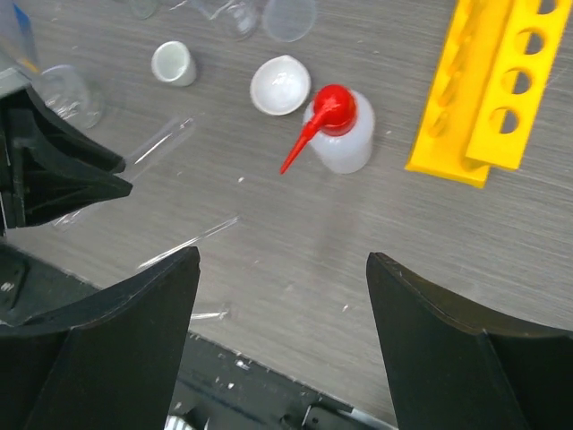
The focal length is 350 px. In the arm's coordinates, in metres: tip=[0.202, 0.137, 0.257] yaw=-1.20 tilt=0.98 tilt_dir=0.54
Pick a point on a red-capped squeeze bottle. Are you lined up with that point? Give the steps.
Red-capped squeeze bottle: at (338, 118)
Spot straight below the gripper: (340, 248)
Gap right in the picture ≈ 0.015 m
Gap up in the picture ≈ 0.094 m
Picture right, in the arm's axes = (cos(yaw), sin(yaw)) = (cos(-1.20), sin(-1.20)) = (0.362, -0.932)
Picture up, in the arm's axes = (-sin(yaw), cos(yaw)) = (0.932, 0.362)
Move = gap right * picture right + gap up * picture up = 0.015 * (0.362, -0.932) + 0.094 * (0.932, 0.362) = (0.093, 0.020) m
New position = tip + move = (0.202, 0.137) + (0.093, 0.020) = (0.295, 0.157) m
Length of the move = sqrt(0.093^2 + 0.020^2) = 0.095 m
Lined up (within 0.02 m)? 0.095 >= 0.02, so no
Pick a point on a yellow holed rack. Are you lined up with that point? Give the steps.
Yellow holed rack: at (476, 124)
Spot straight below the gripper: (340, 248)
Gap right in the picture ≈ 0.117 m
Gap up in the picture ≈ 0.098 m
Picture right, in the arm's axes = (cos(yaw), sin(yaw)) = (cos(-1.20), sin(-1.20)) = (0.362, -0.932)
Picture up, in the arm's axes = (-sin(yaw), cos(yaw)) = (0.932, 0.362)
Move = gap right * picture right + gap up * picture up = 0.117 * (0.362, -0.932) + 0.098 * (0.932, 0.362) = (0.134, -0.074) m
New position = tip + move = (0.202, 0.137) + (0.134, -0.074) = (0.336, 0.063) m
Length of the move = sqrt(0.134^2 + (-0.074)^2) = 0.153 m
Lined up (within 0.02 m)? 0.153 >= 0.02, so no
